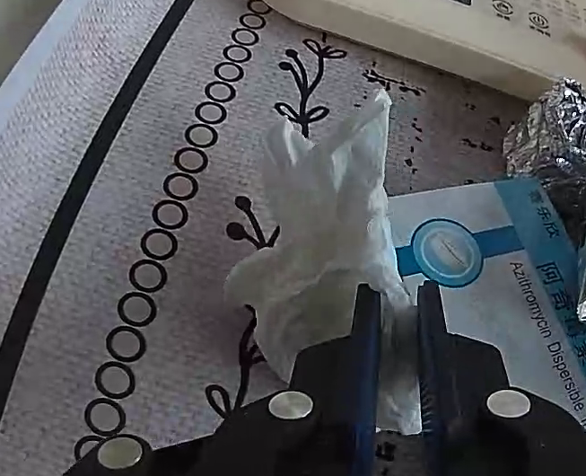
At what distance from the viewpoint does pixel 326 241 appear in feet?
0.432

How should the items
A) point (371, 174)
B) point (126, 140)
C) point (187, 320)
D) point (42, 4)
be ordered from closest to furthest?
1. point (371, 174)
2. point (187, 320)
3. point (126, 140)
4. point (42, 4)

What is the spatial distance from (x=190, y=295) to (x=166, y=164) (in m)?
0.046

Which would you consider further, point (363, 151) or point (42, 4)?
point (42, 4)

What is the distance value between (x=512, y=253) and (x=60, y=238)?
0.135 metres

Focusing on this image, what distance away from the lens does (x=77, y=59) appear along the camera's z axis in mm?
171

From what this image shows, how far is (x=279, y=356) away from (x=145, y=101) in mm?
105

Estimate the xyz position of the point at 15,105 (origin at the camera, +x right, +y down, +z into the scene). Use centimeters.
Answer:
(-8.2, -3.5, 14.3)

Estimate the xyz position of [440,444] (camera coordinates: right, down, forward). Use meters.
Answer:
(0.020, 0.031, 0.075)

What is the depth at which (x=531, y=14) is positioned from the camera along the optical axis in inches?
8.41

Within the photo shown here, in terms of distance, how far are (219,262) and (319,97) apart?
7.9 centimetres

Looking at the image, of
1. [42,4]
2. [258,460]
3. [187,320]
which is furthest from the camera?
[42,4]

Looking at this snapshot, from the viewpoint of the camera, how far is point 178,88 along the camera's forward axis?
7.64 inches

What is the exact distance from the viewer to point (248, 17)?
0.718 feet

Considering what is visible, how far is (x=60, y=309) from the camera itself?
14.9 centimetres

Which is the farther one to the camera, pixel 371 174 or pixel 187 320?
pixel 187 320

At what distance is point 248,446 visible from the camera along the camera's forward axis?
0.242ft

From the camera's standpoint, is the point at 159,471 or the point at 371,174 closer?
the point at 159,471

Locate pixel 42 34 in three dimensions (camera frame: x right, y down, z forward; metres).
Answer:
(-0.078, -0.057, 0.146)

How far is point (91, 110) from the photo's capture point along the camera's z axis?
0.180 metres

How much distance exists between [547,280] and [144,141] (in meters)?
0.136

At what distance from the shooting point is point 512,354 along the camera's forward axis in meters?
0.137

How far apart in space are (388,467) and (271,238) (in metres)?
0.077
